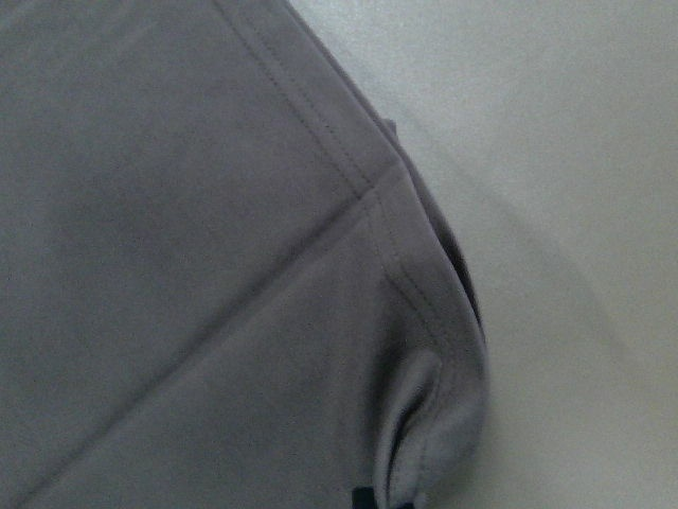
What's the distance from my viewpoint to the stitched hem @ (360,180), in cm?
Approximately 18 cm
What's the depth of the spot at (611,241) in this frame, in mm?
Approximately 172 mm
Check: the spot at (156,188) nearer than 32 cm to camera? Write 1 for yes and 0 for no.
1
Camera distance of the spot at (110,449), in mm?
Approximately 182 mm
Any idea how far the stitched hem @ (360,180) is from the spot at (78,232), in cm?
Approximately 11 cm
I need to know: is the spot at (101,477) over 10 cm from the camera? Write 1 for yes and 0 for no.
1
